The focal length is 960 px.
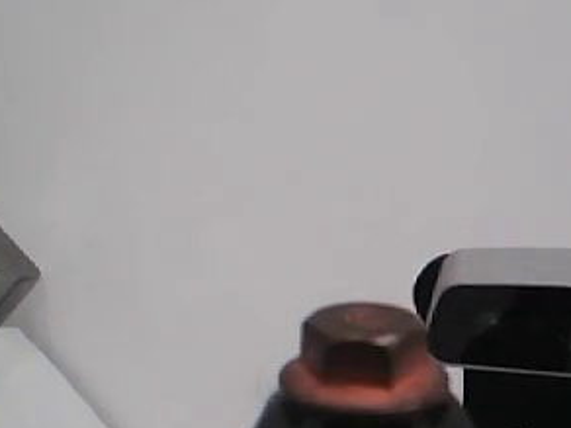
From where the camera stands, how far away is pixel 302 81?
0.878m

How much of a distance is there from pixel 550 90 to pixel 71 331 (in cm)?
50.7

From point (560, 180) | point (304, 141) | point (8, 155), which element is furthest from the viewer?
point (8, 155)

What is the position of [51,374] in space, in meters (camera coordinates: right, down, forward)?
(-0.226, 0.156, 0.961)

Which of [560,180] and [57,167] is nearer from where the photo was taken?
[560,180]

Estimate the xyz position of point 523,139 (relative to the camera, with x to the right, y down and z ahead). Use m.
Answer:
(0.198, -0.062, 0.794)

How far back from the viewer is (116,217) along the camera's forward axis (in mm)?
946

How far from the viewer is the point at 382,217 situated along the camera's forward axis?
84.1 cm

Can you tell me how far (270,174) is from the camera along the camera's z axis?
0.885 meters

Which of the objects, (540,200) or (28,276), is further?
(28,276)

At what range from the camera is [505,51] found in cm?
80.4

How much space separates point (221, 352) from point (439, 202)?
0.805ft

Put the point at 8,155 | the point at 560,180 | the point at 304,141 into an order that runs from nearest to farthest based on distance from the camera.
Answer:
the point at 560,180 < the point at 304,141 < the point at 8,155

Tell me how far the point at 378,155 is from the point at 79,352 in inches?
13.89

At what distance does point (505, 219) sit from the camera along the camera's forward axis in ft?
2.616

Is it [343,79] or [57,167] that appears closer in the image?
[343,79]

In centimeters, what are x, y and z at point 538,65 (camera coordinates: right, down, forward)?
(21.1, -12.4, 79.2)

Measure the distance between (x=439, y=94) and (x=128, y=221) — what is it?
325 millimetres

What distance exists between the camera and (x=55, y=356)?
96.1 cm

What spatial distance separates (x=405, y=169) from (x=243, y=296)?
191mm

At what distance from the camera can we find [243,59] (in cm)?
90.2

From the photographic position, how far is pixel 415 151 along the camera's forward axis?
2.729 ft

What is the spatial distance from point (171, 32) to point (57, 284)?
0.271m
